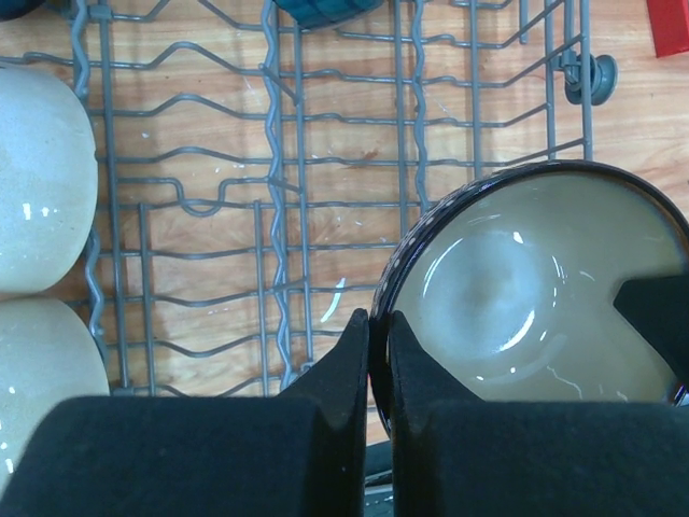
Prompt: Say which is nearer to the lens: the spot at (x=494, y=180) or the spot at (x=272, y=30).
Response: The spot at (x=494, y=180).

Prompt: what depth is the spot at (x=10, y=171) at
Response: 8.3 in.

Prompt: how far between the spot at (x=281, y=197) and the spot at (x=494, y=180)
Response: 8.0 in.

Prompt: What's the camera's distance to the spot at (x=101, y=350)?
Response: 9.6 in.

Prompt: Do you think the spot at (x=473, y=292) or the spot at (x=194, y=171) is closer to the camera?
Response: The spot at (x=473, y=292).

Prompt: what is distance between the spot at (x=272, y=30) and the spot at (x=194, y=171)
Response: 4.2 in.

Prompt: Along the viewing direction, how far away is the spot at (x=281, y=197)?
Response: 12.5 in.

